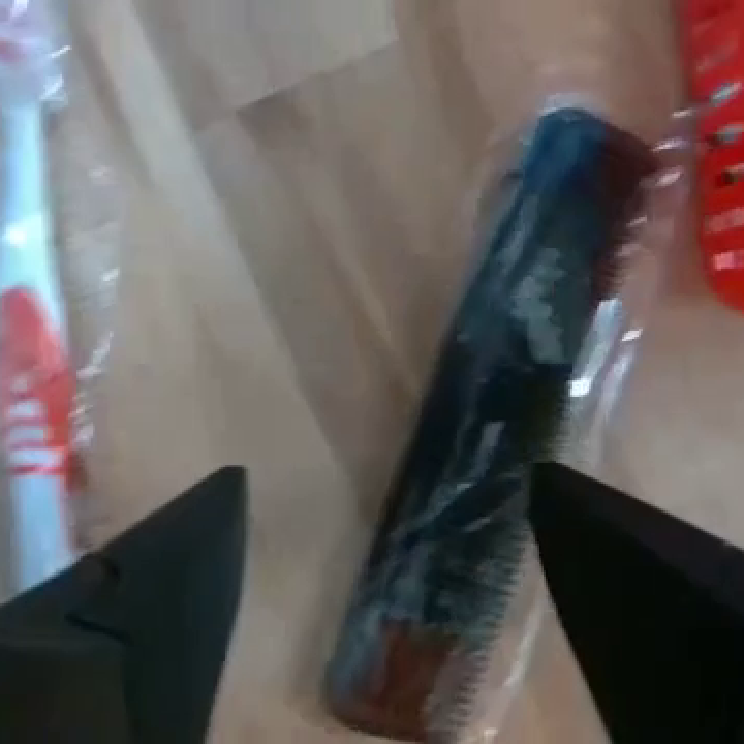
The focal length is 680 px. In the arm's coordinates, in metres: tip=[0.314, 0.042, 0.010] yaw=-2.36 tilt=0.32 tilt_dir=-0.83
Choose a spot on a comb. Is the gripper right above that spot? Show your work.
Comb: at (437, 585)
Spot straight below the gripper: (393, 469)
Gap right in the image ≈ 0.007 m
Gap up in the image ≈ -0.020 m
Image right, in the arm's axes = (cos(yaw), sin(yaw)) = (cos(-2.36), sin(-2.36)) = (-0.710, -0.704)
Image up, in the arm's axes = (-sin(yaw), cos(yaw)) = (0.704, -0.710)
Move = gap right × image right + gap up × image up = 0.007 × (-0.710, -0.704) + (-0.020) × (0.704, -0.710) = (-0.019, 0.009) m
Goal = tip + move = (0.314, 0.042) + (-0.019, 0.009) = (0.295, 0.051) m
Length of the move = √((-0.019)² + 0.009²) = 0.021 m
Lined up (within 0.02 m)? 0.021 ≥ 0.02, so no
